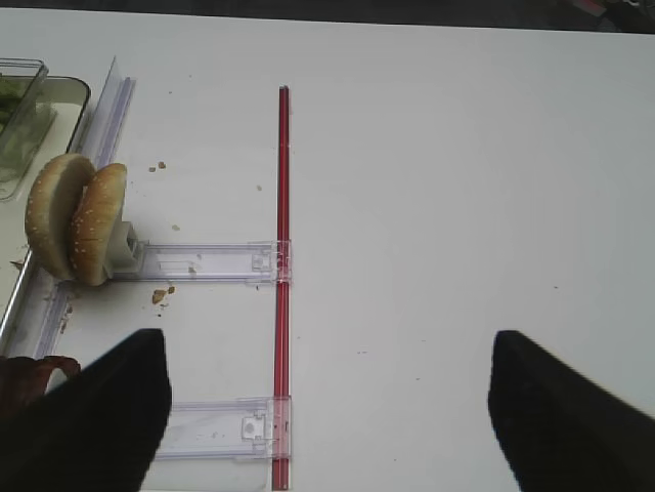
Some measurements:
* **the spot at (382,329) distance from viewpoint (inches):** 15.1
* **more remote of the spot at (415,445) and the spot at (543,466):** spot at (415,445)
* **the spot at (92,433) z distance from camera (inches):** 3.4
